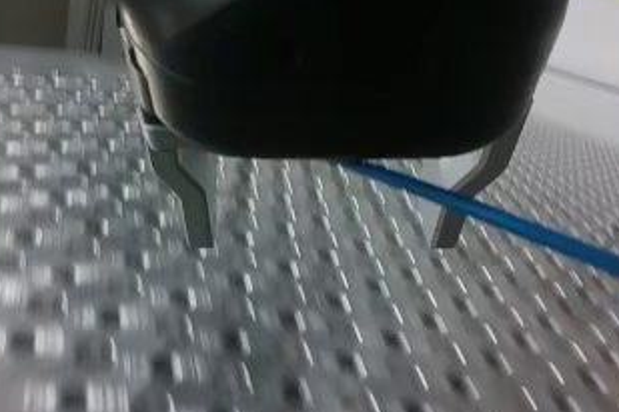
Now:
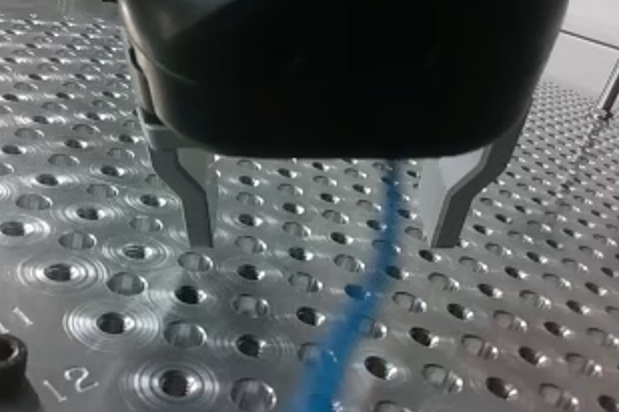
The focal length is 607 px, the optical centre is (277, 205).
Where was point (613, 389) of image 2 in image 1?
out of view
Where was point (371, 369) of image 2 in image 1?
out of view
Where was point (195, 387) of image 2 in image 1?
out of view
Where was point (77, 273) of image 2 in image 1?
[95, 403]
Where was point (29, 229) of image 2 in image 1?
[40, 341]
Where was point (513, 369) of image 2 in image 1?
out of view
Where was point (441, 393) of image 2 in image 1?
out of view
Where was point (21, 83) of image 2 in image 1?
[39, 150]
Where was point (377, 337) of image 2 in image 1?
out of view
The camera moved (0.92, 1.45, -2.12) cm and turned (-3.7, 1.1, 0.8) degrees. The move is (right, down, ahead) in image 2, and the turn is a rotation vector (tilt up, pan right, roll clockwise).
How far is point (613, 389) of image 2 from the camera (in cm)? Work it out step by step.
Match in image 1: out of view, so can't triangulate
Depth by eye ~ 14.6 cm
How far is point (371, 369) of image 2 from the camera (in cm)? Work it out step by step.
Match in image 1: out of view, so can't triangulate
Depth by eye ~ 13.0 cm
